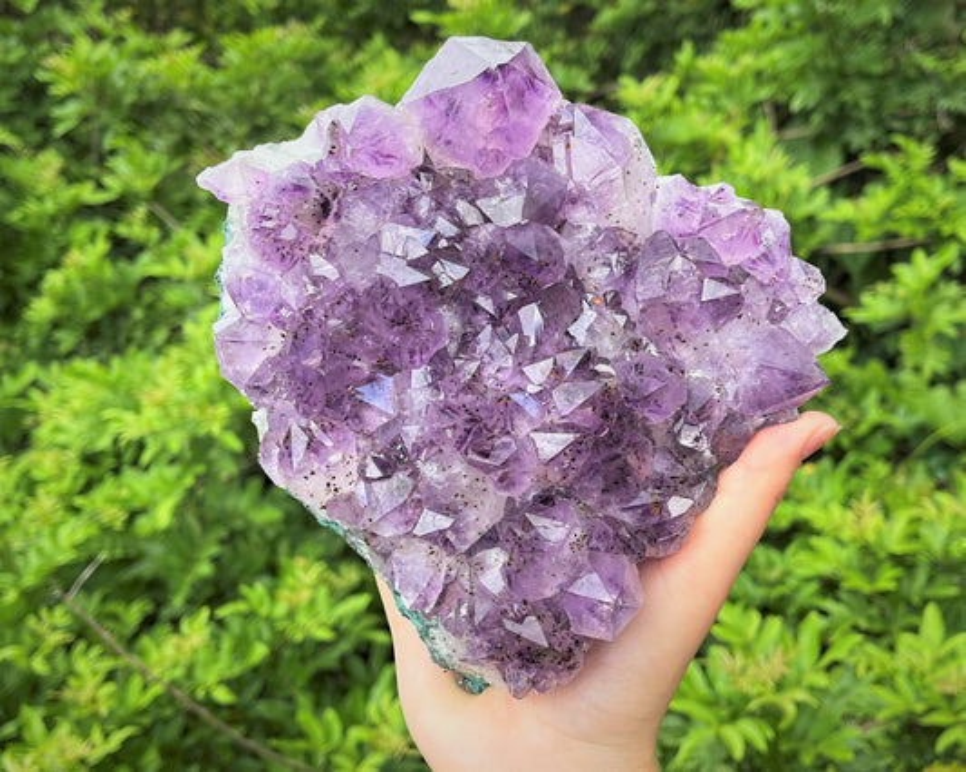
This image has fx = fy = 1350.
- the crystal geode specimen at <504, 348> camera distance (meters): 0.361
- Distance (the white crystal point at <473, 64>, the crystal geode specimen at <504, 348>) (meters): 0.076
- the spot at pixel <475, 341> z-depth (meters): 0.366
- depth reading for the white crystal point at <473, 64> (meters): 0.361
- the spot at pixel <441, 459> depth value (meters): 0.366
